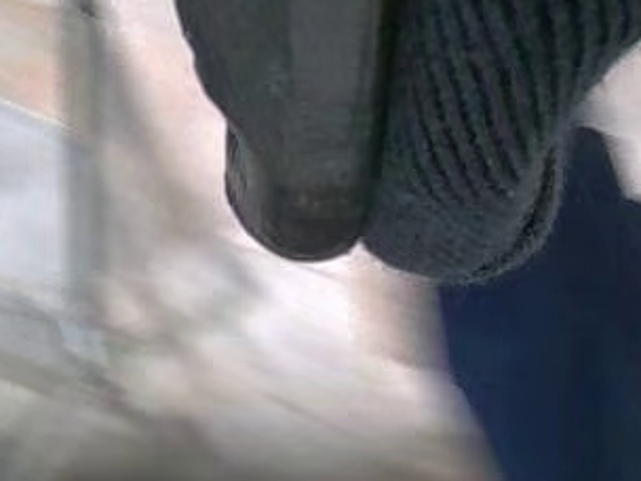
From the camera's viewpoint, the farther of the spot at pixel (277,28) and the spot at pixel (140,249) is the spot at pixel (140,249).
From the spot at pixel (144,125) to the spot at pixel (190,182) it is 9 cm.
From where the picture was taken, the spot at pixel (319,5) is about 9 cm away.
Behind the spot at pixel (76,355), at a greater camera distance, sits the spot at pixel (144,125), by 21 cm.
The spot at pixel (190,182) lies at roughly 100 cm from the camera.
